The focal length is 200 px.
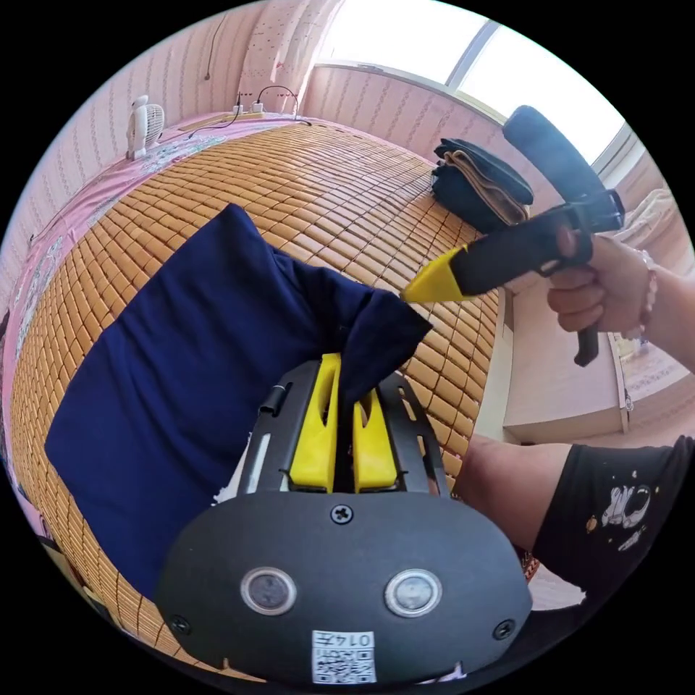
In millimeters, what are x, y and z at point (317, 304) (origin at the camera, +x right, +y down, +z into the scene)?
(-27, -43, 171)

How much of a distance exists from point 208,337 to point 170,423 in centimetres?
7.7

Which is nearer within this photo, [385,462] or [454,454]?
[385,462]

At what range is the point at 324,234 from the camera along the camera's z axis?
22.3 cm

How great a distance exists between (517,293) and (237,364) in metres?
1.68

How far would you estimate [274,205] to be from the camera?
0.746ft

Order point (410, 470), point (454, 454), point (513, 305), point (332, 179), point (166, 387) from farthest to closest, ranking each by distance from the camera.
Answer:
point (513, 305)
point (332, 179)
point (454, 454)
point (166, 387)
point (410, 470)

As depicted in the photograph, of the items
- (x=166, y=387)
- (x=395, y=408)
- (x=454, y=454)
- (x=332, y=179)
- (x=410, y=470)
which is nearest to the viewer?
(x=410, y=470)

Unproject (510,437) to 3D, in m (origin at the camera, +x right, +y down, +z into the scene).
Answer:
(0.798, 0.407, 0.773)

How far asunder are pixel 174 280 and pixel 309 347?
158 mm

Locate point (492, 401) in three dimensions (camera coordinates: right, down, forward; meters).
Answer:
(0.680, 0.220, 0.815)

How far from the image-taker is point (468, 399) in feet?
0.64

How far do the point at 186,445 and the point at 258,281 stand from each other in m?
0.15

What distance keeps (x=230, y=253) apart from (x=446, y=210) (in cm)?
41.5

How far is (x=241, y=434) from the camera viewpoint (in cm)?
13.1

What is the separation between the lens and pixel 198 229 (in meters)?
0.19

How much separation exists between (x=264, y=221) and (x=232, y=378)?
0.20 metres

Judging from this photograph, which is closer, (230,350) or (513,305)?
(230,350)

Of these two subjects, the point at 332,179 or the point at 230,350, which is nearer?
the point at 230,350

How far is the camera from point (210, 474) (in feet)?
0.38

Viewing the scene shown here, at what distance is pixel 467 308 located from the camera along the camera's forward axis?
0.795 feet

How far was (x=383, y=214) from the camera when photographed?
10.64 inches

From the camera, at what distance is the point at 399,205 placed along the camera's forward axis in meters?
0.29
